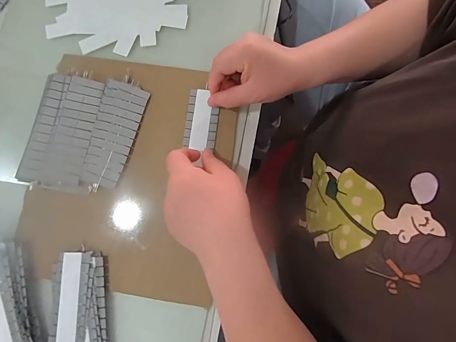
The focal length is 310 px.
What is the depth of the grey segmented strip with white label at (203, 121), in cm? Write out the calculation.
Edge pixels: (206, 89), (197, 151)
Actual size ≈ 7.7 cm
Size in the image = √((206 - 197)² + (151 - 89)²) = 63 px
Depth = focal length · actual size / size in the image = 310 · 7.7 / 63 = 37.9 cm
